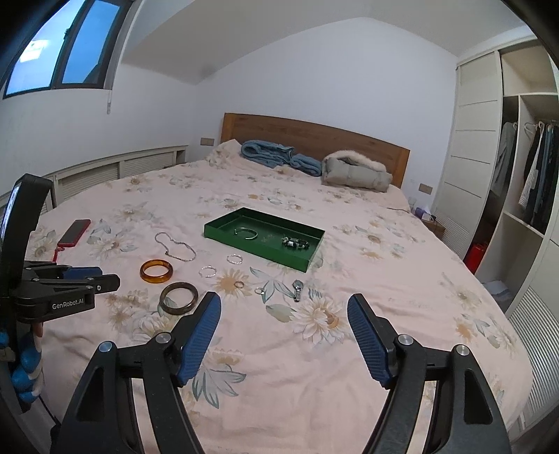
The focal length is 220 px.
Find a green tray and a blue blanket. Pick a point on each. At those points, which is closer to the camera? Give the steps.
Green tray: pixel (270, 227), depth ≈ 70.8 cm
Blue blanket: pixel (270, 155), depth ≈ 165.0 cm
Depths: 70.8 < 165.0
Answer: green tray
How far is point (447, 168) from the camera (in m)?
1.691
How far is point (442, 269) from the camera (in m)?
0.631
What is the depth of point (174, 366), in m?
0.062
